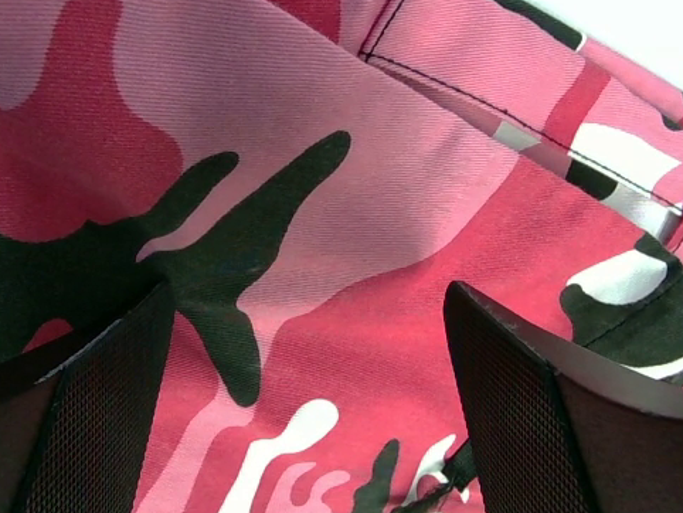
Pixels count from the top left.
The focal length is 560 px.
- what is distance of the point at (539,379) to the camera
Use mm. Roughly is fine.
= 91
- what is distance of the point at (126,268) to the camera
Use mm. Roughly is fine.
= 134
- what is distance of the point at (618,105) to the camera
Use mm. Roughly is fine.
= 178
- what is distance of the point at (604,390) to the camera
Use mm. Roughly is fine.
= 82
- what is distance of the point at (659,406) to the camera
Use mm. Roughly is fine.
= 74
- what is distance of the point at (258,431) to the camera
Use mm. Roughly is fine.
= 177
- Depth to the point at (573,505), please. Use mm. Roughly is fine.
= 80
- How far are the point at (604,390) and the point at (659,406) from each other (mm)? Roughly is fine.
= 9
